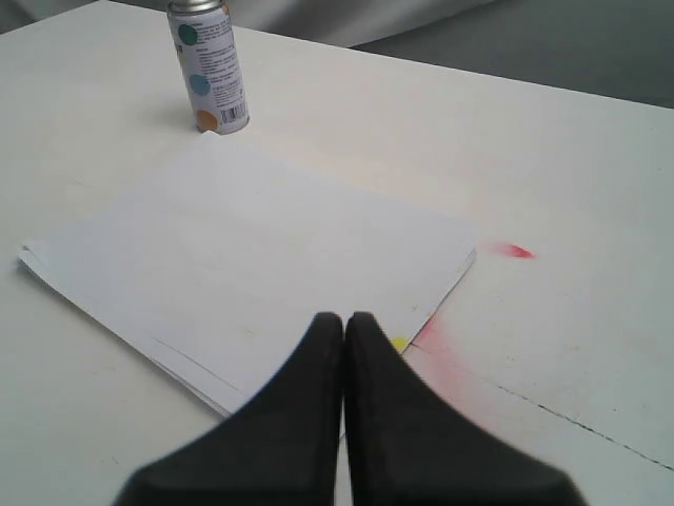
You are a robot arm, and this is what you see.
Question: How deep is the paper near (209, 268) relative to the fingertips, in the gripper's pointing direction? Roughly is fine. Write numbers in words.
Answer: eleven inches

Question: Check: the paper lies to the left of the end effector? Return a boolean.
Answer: true

